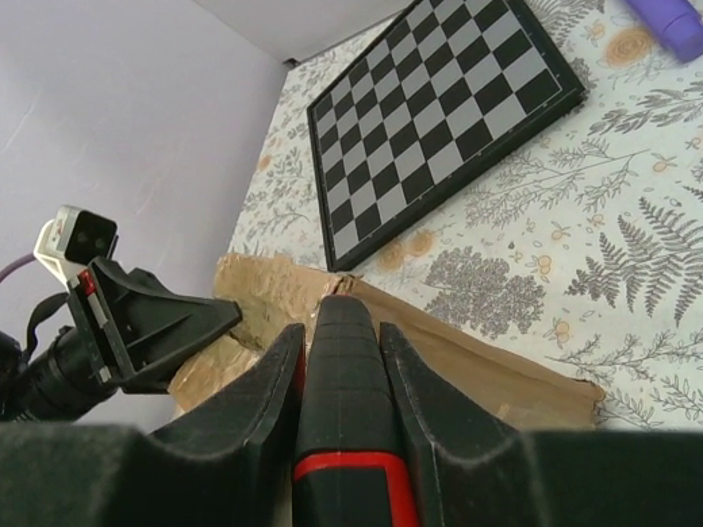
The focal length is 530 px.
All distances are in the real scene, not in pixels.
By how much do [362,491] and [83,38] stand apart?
2.837 feet

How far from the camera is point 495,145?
490mm

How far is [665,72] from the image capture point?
0.416 meters

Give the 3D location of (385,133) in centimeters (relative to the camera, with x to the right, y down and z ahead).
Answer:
(4.0, -15.2, 62.2)

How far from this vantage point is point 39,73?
2.368ft

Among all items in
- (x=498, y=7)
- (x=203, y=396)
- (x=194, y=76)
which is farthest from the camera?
(x=194, y=76)

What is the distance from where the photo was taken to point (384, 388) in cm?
10.4

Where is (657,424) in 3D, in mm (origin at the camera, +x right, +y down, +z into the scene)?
(193, 102, 331)

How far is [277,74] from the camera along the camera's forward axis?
3.234 ft

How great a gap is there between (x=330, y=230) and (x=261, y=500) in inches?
22.12

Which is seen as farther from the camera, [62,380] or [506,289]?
[506,289]

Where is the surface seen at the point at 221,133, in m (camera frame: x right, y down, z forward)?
(-0.221, -0.221, 0.902)

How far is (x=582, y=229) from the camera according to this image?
1.374 feet

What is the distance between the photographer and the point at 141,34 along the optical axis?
81.7 cm

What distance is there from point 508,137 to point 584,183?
8.4 centimetres

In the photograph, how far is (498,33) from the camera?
0.545 meters

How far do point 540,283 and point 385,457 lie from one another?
0.375m

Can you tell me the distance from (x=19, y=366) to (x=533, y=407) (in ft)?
1.158

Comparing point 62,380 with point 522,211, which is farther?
point 522,211

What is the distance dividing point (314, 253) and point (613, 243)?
0.371 m

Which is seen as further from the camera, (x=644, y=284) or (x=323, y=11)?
(x=323, y=11)

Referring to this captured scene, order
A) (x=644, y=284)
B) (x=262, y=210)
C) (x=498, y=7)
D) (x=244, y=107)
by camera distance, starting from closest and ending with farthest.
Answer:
1. (x=644, y=284)
2. (x=498, y=7)
3. (x=262, y=210)
4. (x=244, y=107)

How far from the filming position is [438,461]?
6.0 centimetres
